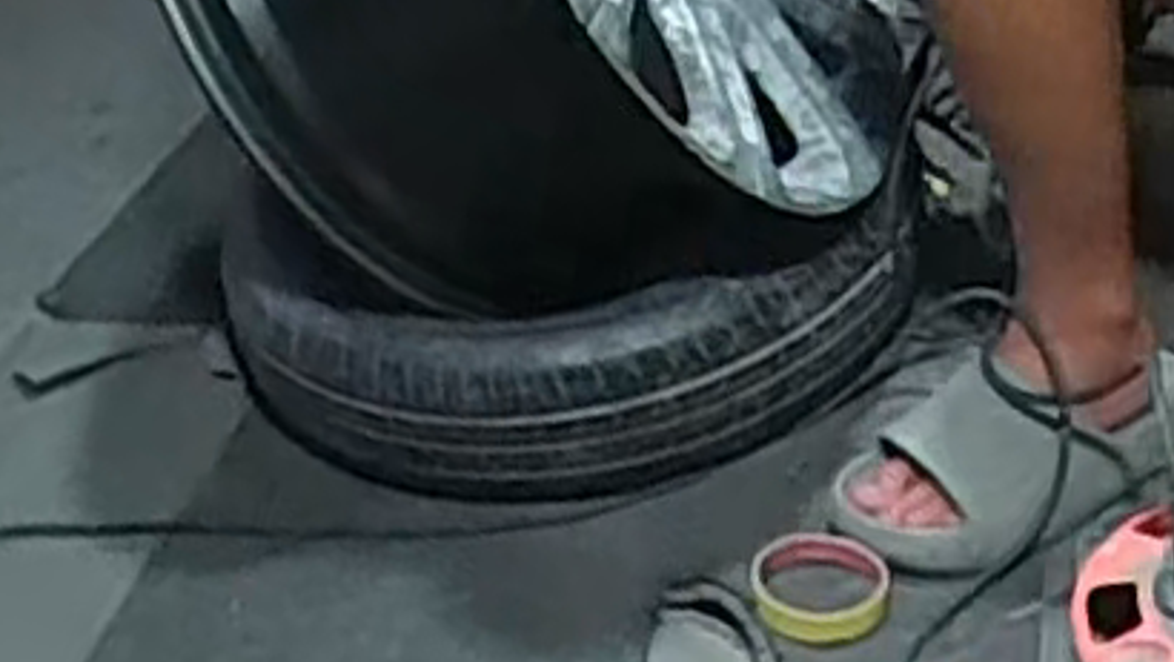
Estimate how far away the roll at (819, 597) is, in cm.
112.5
